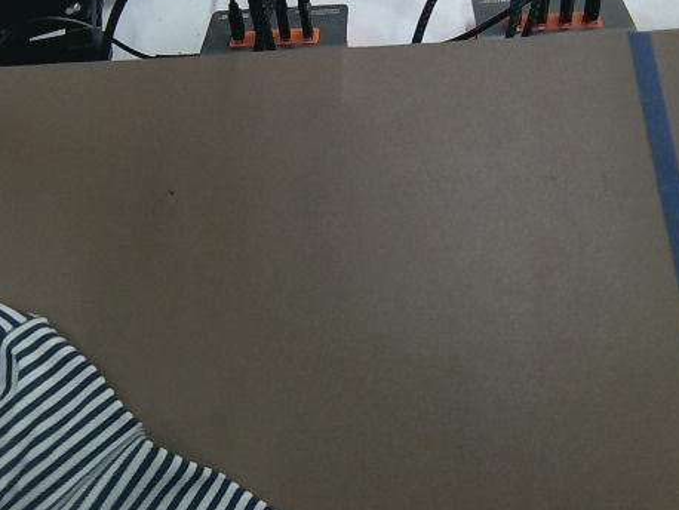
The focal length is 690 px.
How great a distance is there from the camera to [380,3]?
47.5 cm

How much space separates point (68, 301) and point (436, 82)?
0.631 feet

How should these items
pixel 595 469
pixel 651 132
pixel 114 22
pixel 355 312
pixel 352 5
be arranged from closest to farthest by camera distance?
pixel 595 469
pixel 355 312
pixel 651 132
pixel 114 22
pixel 352 5

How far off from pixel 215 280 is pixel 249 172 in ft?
0.175

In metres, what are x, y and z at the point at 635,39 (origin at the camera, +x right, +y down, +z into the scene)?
(0.138, -0.101, 0.320)

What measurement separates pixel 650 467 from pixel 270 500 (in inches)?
5.34

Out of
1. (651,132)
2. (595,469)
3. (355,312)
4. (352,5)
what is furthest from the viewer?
(352,5)

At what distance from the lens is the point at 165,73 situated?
0.335 meters

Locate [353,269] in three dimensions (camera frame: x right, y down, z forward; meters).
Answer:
(0.006, 0.006, 0.286)

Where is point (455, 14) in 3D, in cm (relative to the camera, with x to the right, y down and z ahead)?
(7.9, -16.4, 46.3)

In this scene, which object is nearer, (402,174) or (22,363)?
(22,363)

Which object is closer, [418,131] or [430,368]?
[430,368]

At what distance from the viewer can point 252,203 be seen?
11.89 inches

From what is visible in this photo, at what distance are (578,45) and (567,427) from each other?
17.8 cm

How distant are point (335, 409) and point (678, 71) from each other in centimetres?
21.6

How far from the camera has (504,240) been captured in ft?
0.937

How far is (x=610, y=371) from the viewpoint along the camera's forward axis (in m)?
0.261

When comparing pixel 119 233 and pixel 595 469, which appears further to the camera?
pixel 119 233

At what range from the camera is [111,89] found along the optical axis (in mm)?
334

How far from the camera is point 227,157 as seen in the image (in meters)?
0.313

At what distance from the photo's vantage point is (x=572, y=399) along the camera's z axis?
0.258m

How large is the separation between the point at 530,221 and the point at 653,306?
0.057 meters

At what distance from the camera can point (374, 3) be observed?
475 millimetres
